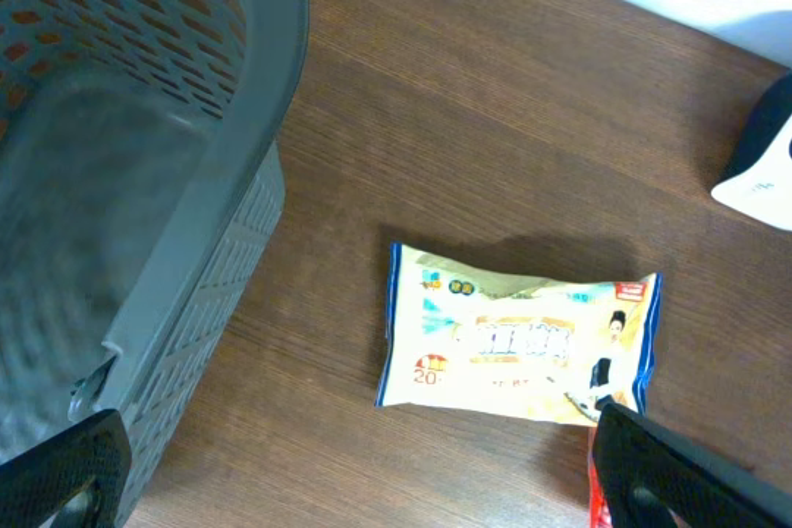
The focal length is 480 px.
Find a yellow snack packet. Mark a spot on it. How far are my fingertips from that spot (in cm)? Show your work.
Where the fingertips would meet: pixel (360, 433), depth: about 9.5 cm
Yellow snack packet: pixel (518, 345), depth: about 38.3 cm
Ahead = object depth - fingertip depth = 38.3 - 9.5 = 28.8 cm
Right of the fingertips: about 12.5 cm
Down from the fingertips: about 3.1 cm
Straight-line distance = sqrt(ahead^2 + right^2 + down^2) = sqrt(28.8^2 + 12.5^2 + 3.1^2) = 31.5 cm
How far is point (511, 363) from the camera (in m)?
0.386
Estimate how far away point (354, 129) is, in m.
0.429
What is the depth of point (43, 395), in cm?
39.1
